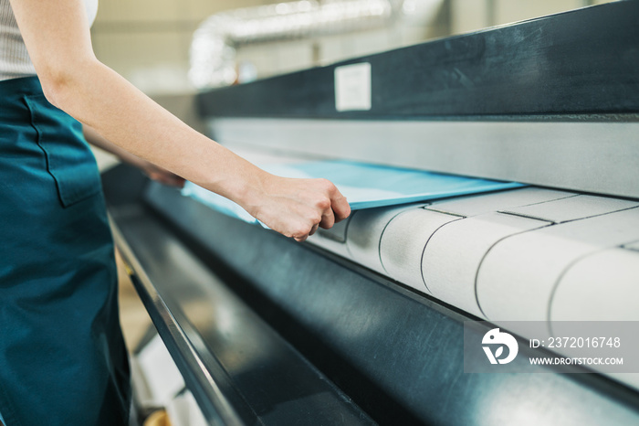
quick q: the blue linen sheet under 0.4 metres from the cam? No.
Please tell me whether the surface at <58, 68> or the surface at <17, 118> is farther from the camera. Reply in plain English. The surface at <17, 118> is further away.
Please give distance of the surface at <17, 118> from the blue linen sheet seen at <363, 185>. Reply in plain English. It comes to 0.412 metres.
